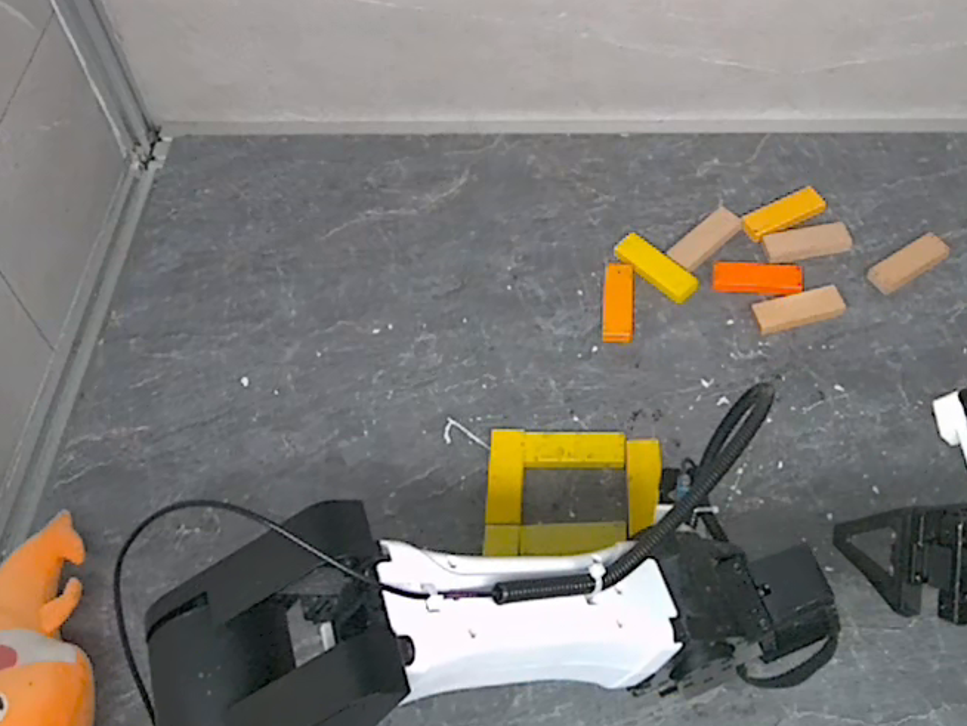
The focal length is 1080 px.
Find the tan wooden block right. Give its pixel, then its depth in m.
(895, 269), 1.099 m
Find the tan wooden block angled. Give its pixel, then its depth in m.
(704, 240), 1.126 m
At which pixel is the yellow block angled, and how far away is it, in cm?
(649, 262), 110.3 cm
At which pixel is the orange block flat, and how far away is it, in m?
(725, 277), 1.097 m
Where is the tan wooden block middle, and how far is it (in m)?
(831, 238), 1.128 m
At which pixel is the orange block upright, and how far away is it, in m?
(618, 280), 1.084 m
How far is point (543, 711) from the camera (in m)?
0.835
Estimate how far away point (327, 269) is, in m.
1.109
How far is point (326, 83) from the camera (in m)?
1.225
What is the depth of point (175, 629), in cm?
48.2
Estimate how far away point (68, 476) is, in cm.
96.8
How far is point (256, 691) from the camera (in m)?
0.467
